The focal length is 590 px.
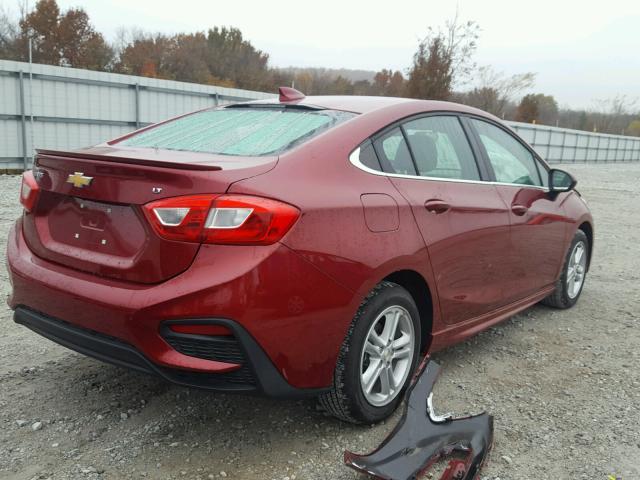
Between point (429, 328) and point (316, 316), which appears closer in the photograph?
point (316, 316)

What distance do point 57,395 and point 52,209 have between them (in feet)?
3.34

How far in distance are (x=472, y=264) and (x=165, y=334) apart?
5.91 ft

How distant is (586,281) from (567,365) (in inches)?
102

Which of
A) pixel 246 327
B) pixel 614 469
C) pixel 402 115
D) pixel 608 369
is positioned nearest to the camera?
pixel 246 327

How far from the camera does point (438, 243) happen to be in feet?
9.78

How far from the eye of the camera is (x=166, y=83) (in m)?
16.4

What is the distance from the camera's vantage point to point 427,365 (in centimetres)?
295

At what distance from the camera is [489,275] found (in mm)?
3488

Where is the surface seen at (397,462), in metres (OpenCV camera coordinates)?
(0.31, 0.90, 2.40)

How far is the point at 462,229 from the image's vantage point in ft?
10.4

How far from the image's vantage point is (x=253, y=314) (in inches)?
86.4

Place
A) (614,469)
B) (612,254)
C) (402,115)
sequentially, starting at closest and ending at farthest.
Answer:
(614,469), (402,115), (612,254)

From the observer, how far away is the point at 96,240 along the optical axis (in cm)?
241

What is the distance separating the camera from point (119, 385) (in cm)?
313

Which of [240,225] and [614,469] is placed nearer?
[240,225]

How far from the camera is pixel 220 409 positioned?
293cm

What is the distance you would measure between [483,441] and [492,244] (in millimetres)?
1253

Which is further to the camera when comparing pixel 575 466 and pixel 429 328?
pixel 429 328

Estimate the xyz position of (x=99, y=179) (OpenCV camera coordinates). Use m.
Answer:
(-0.88, -0.24, 2.38)

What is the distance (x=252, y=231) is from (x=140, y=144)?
112 centimetres

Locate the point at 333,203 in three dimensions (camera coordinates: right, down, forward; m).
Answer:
(0.06, -0.15, 2.45)

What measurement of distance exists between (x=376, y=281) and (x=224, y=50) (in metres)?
50.4
